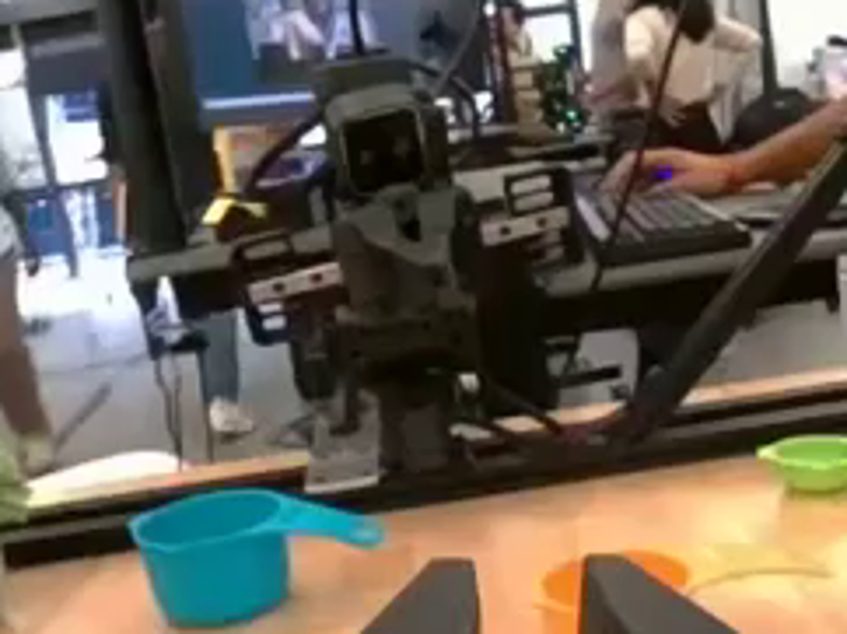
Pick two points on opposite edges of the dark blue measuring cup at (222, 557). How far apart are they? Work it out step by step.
Actual size ≈ 11.3 cm
Edge pixels: (153, 582), (347, 513)
Apparent size = √((347 − 153)² + (582 − 513)²) = 206 px
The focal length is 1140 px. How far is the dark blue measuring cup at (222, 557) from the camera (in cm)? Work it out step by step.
Depth = focal length × actual size / apparent size = 1140 × 11.3 / 206 = 62.5 cm
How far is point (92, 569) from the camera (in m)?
0.749
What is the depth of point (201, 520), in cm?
67.3
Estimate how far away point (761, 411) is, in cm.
81.8
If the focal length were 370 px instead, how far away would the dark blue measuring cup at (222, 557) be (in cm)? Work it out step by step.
Depth = focal length × actual size / apparent size = 370 × 11.3 / 206 = 20.3 cm
